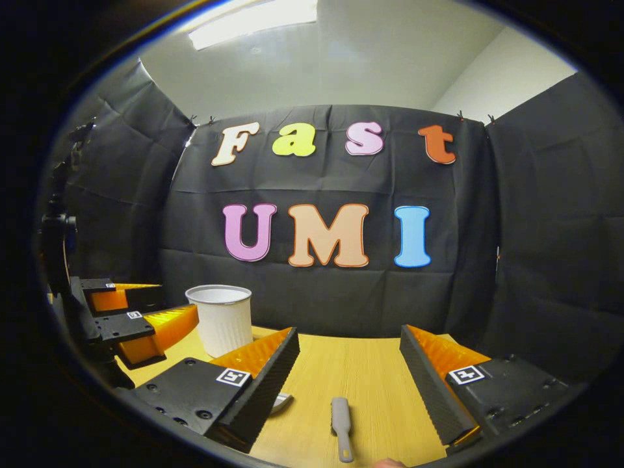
**Give me the range from the camera to the spot at (305, 322).
[A] 0.146m
[B] 0.067m
[C] 0.702m
[D] 0.321m**
C

**Find the distance between the spot at (433, 296) and the camera.
[A] 0.620m
[B] 1.503m
[C] 2.340m
[D] 0.965m**
A

**how far away is the spot at (379, 196) from the camera in this shot
[A] 1.241m
[B] 2.214m
[C] 0.696m**
C

